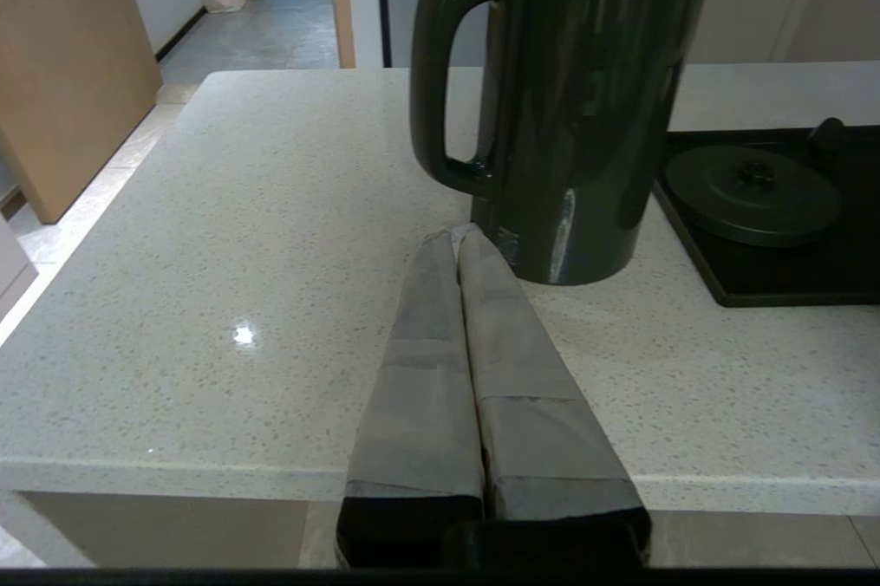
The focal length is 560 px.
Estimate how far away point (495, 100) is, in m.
0.382
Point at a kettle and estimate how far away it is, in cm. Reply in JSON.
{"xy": [593, 21], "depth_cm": 31.9}
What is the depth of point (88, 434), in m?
0.360
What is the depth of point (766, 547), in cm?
99.0
